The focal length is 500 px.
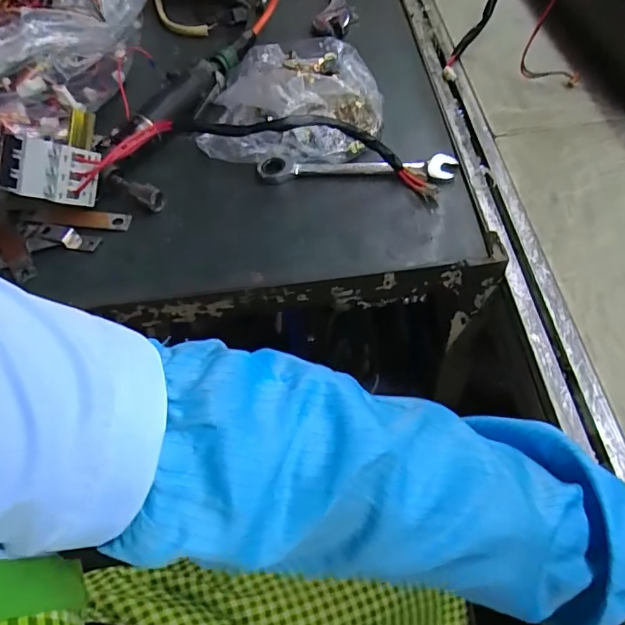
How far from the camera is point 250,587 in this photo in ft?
1.44

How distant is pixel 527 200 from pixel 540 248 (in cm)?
6.0

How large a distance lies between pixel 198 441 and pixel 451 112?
493mm

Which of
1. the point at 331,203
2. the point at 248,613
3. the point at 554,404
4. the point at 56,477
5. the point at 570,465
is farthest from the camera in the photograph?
the point at 331,203

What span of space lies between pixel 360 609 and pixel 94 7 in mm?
780

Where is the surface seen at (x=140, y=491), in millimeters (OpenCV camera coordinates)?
(-66, 68, 194)

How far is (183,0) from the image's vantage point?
0.74m

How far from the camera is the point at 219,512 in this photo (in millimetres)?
200

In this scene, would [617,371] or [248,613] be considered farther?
[248,613]

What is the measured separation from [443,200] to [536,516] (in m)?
0.30

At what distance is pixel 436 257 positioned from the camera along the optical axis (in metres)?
0.42

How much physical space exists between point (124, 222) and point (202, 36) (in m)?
0.36

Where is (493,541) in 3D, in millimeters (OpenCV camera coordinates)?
(87, 109, 238)

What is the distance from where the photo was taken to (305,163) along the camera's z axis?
1.676 feet

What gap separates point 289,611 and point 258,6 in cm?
73.2

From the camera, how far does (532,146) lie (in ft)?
1.69

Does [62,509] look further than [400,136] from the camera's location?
No

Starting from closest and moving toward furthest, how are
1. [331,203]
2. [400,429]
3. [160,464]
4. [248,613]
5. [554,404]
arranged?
[160,464], [400,429], [554,404], [248,613], [331,203]

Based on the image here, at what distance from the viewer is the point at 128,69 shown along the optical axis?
65.8 centimetres

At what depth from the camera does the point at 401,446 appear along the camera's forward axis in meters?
0.23

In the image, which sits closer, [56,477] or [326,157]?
[56,477]

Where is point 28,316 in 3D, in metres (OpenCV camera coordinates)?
(-0.105, 0.001, 0.186)

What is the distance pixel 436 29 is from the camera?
0.66m
